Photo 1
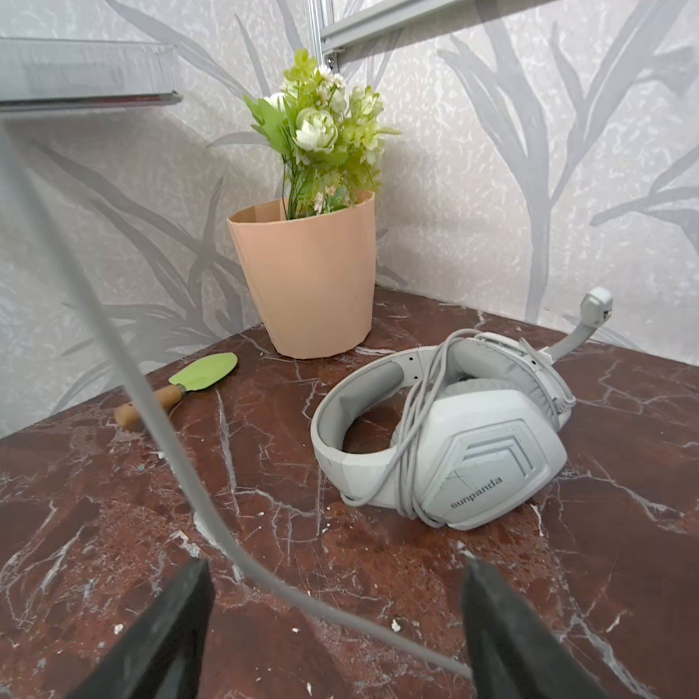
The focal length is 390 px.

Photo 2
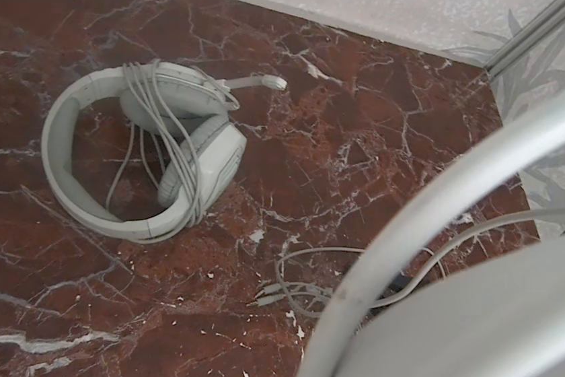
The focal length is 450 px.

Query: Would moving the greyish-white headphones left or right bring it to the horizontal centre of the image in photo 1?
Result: left
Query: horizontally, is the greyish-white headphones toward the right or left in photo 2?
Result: left
